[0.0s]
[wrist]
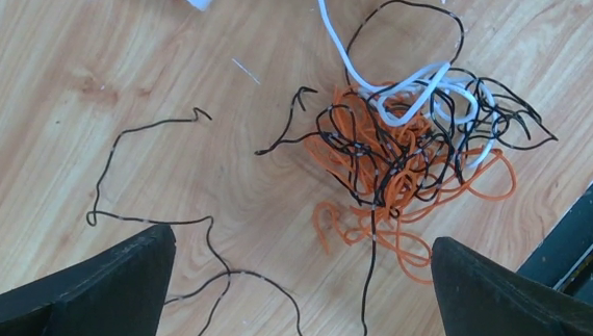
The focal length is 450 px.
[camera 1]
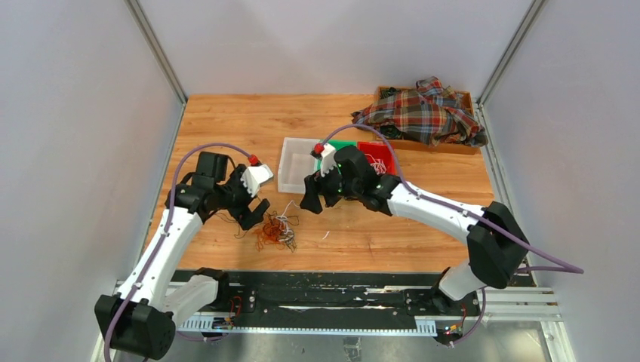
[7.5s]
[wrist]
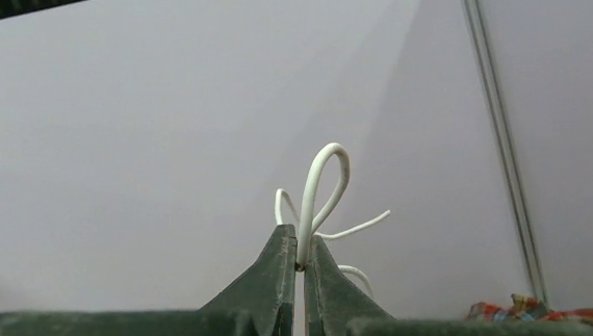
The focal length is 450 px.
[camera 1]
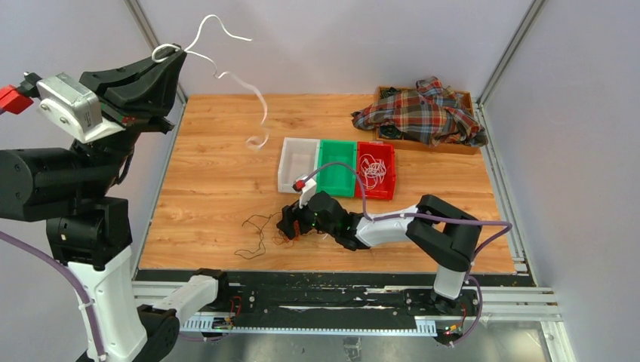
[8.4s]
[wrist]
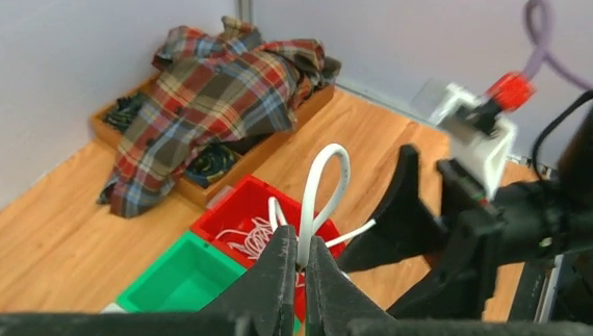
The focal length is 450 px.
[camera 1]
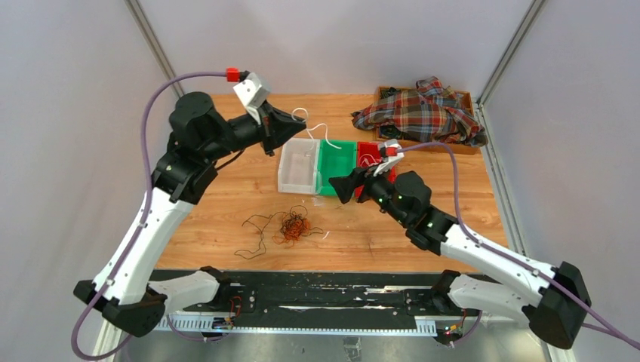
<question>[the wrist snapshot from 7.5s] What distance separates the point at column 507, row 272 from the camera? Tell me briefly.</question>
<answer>Close to 1091 mm.</answer>
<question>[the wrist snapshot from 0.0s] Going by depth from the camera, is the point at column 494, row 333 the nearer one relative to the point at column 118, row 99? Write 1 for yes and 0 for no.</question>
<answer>1</answer>
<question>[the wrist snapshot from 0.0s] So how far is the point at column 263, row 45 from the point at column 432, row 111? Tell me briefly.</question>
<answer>Straight line: 109 mm.</answer>
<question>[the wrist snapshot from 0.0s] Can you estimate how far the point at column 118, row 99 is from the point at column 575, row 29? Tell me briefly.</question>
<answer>My estimate is 279 mm.</answer>
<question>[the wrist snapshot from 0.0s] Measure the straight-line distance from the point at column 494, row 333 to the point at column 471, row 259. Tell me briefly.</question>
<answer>Around 23 mm, point to point.</answer>
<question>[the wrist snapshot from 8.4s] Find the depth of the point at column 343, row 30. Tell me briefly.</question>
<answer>Maybe 899 mm.</answer>
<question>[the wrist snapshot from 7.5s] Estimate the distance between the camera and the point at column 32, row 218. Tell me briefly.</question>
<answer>Estimated at 636 mm.</answer>
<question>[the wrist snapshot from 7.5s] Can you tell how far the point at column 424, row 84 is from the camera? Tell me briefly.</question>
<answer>952 mm, roughly.</answer>
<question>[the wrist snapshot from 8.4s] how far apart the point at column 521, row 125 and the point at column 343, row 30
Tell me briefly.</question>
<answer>Straight line: 384 mm.</answer>
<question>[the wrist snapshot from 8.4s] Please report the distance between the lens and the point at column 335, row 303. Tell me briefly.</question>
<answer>Roughly 86 mm.</answer>
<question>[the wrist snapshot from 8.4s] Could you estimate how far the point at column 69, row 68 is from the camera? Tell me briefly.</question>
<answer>Roughly 675 mm.</answer>
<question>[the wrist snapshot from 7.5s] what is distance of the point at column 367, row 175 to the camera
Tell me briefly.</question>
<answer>892 mm, roughly.</answer>
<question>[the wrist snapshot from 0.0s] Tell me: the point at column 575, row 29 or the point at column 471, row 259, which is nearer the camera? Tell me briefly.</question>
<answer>The point at column 471, row 259.</answer>
